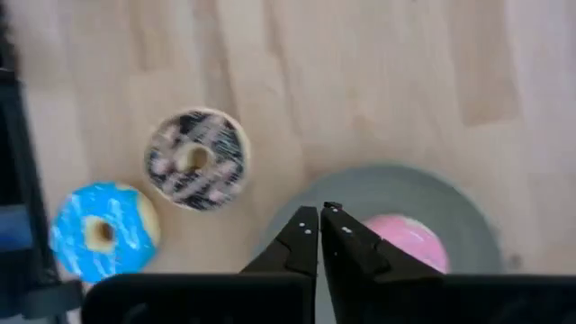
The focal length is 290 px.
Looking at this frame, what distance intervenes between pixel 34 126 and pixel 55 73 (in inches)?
1.98

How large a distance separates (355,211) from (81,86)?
0.851ft

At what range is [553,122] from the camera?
23.7 centimetres

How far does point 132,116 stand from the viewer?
0.817 feet

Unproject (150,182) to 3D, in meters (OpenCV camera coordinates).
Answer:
(-0.108, 0.015, 0.226)

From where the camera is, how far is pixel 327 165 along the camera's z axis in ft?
0.800

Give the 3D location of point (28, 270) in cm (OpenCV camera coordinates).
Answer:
(-23.2, 9.5, 25.6)

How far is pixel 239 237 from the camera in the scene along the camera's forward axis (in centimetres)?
24.8

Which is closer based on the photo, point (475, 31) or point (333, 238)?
point (333, 238)

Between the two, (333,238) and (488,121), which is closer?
(333,238)

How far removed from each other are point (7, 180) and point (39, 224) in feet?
0.156

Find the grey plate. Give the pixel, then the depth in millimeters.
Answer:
(451, 194), 239 millimeters

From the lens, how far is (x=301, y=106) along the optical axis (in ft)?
0.799

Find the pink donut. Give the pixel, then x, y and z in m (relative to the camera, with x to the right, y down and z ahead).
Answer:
[409, 242], at (0.088, 0.058, 0.213)

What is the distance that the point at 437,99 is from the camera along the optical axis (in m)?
0.240

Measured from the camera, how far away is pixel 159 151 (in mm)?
220

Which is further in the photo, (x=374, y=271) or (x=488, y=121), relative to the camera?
(x=488, y=121)

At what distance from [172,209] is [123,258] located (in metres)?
0.051

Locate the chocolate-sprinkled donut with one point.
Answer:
(195, 157)

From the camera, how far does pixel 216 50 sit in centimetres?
24.5
